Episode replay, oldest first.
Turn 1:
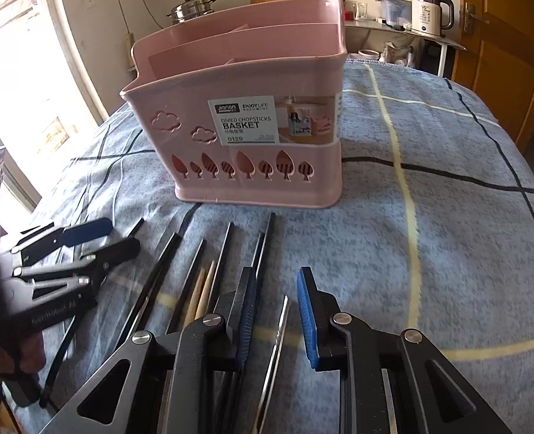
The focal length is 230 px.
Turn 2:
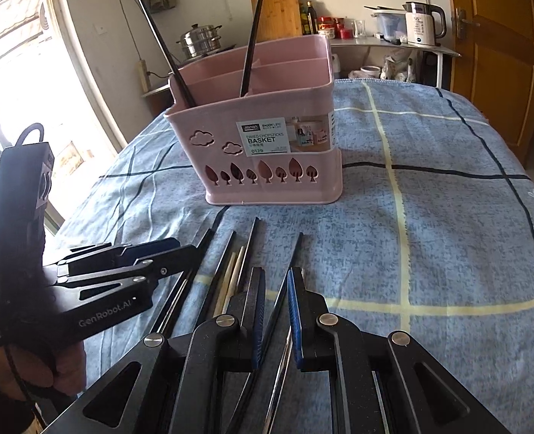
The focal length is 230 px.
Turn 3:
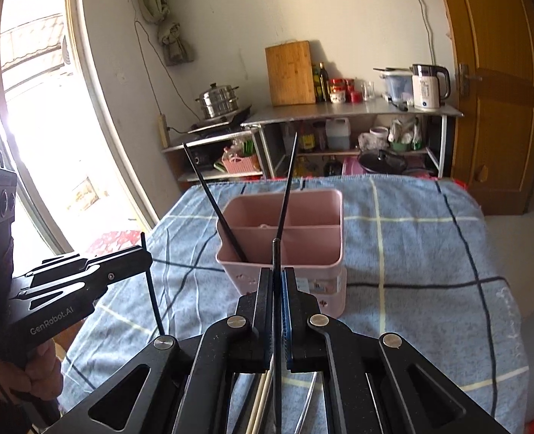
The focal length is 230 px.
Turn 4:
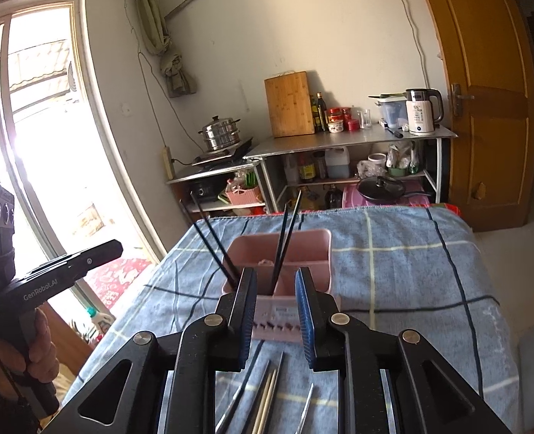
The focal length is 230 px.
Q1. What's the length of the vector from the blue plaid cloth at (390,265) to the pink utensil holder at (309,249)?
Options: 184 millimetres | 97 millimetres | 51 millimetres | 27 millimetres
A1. 184 millimetres

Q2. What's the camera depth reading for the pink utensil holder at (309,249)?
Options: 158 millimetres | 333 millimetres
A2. 333 millimetres

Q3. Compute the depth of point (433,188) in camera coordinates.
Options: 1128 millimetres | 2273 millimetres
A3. 1128 millimetres

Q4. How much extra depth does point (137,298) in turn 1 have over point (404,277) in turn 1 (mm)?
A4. 22 millimetres

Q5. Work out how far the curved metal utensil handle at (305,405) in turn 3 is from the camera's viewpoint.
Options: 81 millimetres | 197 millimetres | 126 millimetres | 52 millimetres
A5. 197 millimetres

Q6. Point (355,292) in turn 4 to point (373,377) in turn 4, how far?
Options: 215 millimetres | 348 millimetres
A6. 348 millimetres

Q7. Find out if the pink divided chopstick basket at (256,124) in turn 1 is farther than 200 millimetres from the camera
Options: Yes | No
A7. No

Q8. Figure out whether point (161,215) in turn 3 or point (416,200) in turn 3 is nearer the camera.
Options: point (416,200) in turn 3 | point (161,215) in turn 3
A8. point (416,200) in turn 3

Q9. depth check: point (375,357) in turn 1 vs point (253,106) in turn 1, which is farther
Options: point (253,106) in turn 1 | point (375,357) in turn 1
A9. point (253,106) in turn 1

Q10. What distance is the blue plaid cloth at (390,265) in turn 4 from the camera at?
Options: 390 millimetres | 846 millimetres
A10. 390 millimetres

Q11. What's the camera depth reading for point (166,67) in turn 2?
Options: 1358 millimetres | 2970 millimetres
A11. 1358 millimetres

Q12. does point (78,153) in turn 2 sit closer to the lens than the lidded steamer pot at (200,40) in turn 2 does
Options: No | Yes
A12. No

